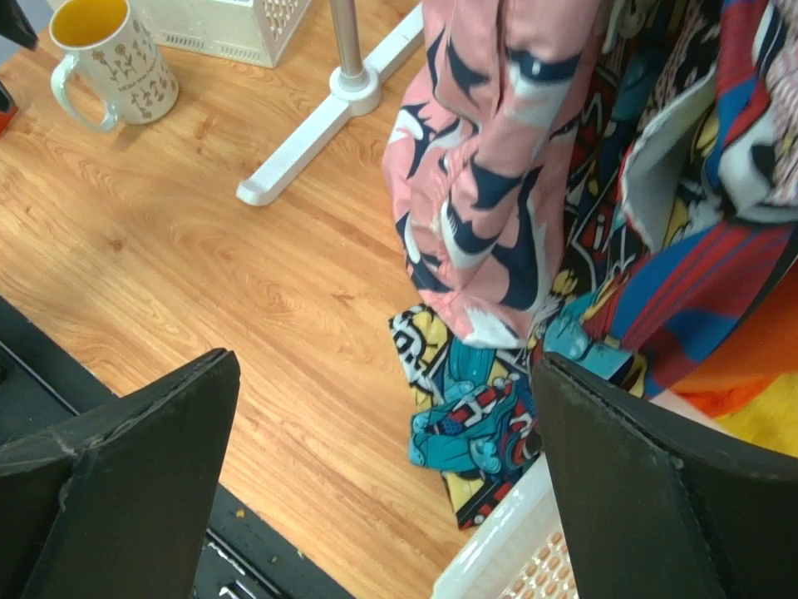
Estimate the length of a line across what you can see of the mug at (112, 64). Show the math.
True size: about 11.0 cm
Edges: (57, 66), (166, 64)
Size in pixels = sqrt((166 - 57)^2 + (66 - 64)^2) = 109 px
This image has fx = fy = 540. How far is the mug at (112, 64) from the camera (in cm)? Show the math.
Distance = focal length * true size / size in pixels = 540 * 11.0 / 109 = 54.5 cm
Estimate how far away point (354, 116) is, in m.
0.614
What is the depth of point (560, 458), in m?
0.120
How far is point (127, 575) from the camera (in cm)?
8.6
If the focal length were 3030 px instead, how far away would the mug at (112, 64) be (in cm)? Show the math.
Distance = focal length * true size / size in pixels = 3030 * 11.0 / 109 = 305.8 cm
